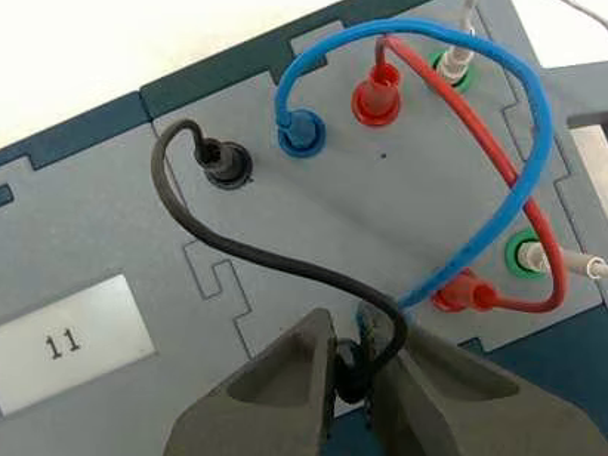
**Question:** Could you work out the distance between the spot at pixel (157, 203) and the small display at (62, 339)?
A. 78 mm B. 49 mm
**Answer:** B.

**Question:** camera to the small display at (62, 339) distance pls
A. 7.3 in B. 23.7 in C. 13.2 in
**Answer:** A.

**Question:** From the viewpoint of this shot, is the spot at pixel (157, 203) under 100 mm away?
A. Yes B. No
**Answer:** B.

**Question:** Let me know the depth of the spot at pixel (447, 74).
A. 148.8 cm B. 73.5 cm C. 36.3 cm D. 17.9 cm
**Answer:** D.

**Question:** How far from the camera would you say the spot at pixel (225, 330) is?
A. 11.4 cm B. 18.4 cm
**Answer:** B.

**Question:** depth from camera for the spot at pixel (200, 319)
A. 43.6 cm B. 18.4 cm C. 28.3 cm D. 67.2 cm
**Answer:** B.

